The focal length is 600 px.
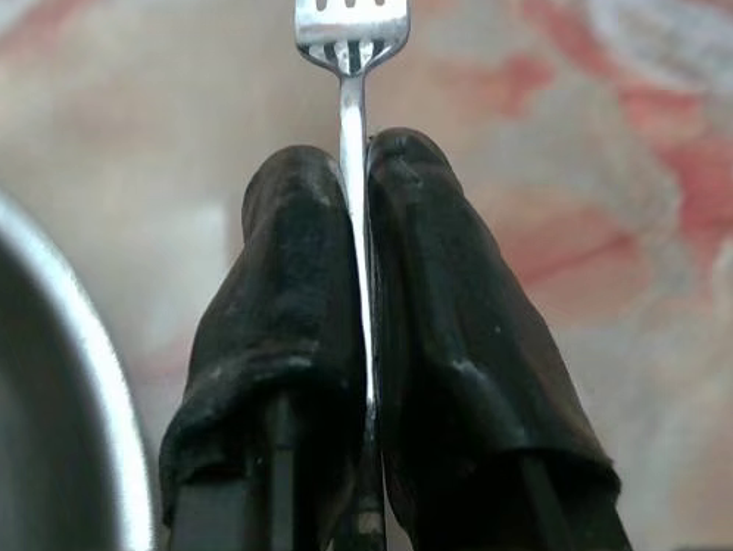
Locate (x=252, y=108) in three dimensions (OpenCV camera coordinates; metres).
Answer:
(-0.032, -0.047, 0.163)

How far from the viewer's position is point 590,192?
176 mm

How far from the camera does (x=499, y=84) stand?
19.5 centimetres

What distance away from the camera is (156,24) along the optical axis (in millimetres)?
175

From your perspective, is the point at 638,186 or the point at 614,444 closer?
the point at 614,444

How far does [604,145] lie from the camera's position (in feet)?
0.621

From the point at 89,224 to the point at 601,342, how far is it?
125 millimetres

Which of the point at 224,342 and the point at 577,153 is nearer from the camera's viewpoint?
the point at 224,342

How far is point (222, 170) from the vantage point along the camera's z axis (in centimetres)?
15.0

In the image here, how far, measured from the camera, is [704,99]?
0.217 metres

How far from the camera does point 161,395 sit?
4.44 inches

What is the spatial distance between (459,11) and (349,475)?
19.1cm

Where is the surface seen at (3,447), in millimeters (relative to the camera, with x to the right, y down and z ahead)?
(-61, 29, 97)

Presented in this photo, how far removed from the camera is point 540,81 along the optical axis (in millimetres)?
201

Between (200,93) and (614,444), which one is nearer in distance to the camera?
(614,444)

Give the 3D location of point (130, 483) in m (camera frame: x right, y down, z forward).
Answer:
(-0.035, 0.030, 0.086)

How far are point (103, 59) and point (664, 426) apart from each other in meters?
0.173

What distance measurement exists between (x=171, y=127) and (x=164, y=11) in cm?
5.2

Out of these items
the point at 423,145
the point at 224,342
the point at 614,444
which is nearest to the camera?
the point at 224,342

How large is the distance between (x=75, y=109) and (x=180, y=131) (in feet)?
0.092

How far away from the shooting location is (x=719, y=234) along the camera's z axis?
0.178m

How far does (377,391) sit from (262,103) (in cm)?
11.4

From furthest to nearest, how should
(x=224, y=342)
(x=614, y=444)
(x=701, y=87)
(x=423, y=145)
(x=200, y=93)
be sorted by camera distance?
1. (x=701, y=87)
2. (x=200, y=93)
3. (x=614, y=444)
4. (x=423, y=145)
5. (x=224, y=342)
